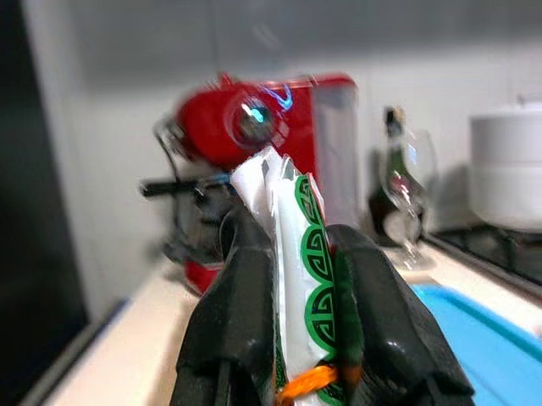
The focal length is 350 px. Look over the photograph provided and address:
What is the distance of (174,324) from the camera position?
392 millimetres

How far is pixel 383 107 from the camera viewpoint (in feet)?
2.12

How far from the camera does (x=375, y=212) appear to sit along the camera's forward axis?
592mm

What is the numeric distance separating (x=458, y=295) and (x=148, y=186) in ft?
1.39

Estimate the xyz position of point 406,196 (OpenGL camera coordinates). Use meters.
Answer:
(0.199, 0.009, -0.513)

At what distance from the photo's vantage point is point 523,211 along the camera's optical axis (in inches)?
18.45

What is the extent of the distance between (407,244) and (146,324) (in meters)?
0.38

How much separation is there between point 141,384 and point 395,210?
0.42 meters

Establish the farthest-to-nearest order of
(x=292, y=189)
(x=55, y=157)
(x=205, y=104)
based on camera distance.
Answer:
(x=55, y=157), (x=205, y=104), (x=292, y=189)

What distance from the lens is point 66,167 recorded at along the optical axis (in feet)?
2.05

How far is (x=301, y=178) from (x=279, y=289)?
1.27 inches

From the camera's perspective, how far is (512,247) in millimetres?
482

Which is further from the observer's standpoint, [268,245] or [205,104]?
[205,104]

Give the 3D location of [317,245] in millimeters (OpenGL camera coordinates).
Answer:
(10, -10, -79)

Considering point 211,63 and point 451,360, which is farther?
point 211,63

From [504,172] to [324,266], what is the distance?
51.3cm

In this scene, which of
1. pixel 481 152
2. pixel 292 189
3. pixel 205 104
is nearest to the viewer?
pixel 292 189

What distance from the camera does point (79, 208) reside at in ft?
2.09

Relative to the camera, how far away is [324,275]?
0.246 ft

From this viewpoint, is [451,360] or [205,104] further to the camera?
[205,104]

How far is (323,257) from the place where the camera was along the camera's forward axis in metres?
0.08

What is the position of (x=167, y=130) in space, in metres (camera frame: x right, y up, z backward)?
(-0.138, 0.095, -0.450)

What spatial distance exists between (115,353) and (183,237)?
0.17 metres
